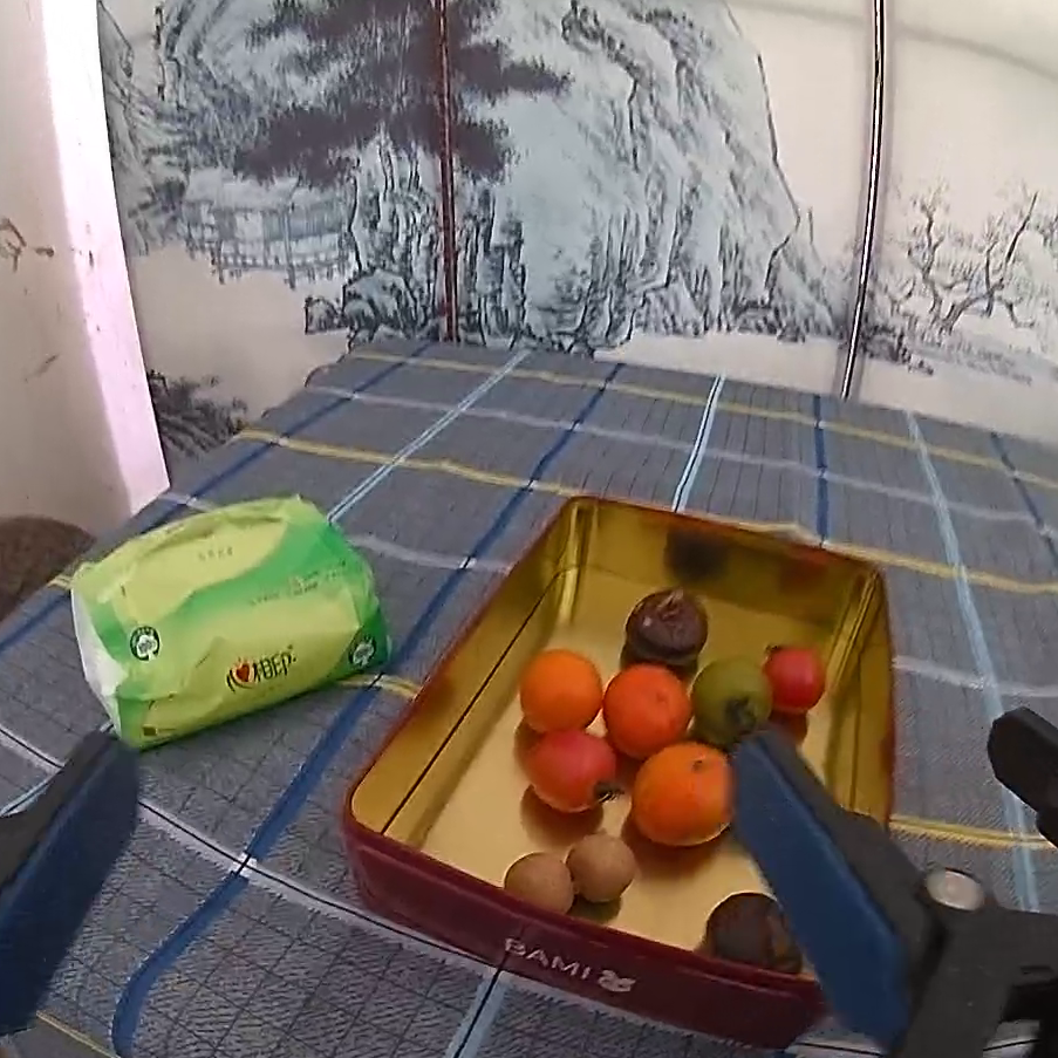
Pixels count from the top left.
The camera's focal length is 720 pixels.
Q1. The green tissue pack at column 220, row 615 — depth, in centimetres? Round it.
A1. 30 cm

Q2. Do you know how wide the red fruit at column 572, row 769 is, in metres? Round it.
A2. 0.03 m

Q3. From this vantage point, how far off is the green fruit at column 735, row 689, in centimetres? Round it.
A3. 28 cm

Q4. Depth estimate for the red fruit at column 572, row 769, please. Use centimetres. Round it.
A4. 26 cm

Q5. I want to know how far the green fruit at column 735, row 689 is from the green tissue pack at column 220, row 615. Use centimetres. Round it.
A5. 22 cm

